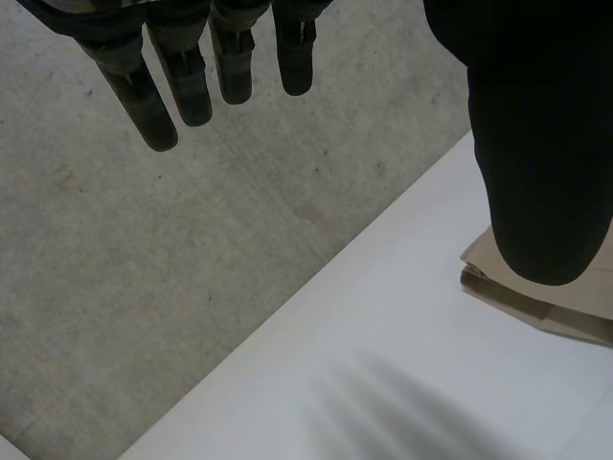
**Can you estimate how far pixel x=281, y=176 is from the grey concrete wall seen at x=144, y=268? Report lengths in metres. A rough figure will do. Reply in plain English.**
roughly 0.29 m

**Tell me if the grey concrete wall seen at x=144, y=268 is beyond 0.4 m from the camera. (Y/N)**
Y

**What's the straight distance from pixel x=387, y=287 over to pixel x=372, y=441? Report lengths in metres. A rough figure will do. Reply in plain English.**
The distance is about 0.23 m.

**Would pixel x=263, y=379 be more than 1 m from the camera in this shot? (Y/N)**
N

**What is the distance between the camera and pixel x=281, y=176? Report lengths in metres. A rough figure will do. Reply in plain English.**
The camera is 0.71 m from pixel x=281, y=176.

**What's the camera depth reading for pixel x=447, y=292? Report lengths in metres. A rough figure will do. Reply in plain English.**
Roughly 0.48 m from the viewpoint.

**What's the camera's distance to pixel x=387, y=287? Report lengths in metres. A rough figure will do. Reply in plain English.**
0.56 m from the camera.

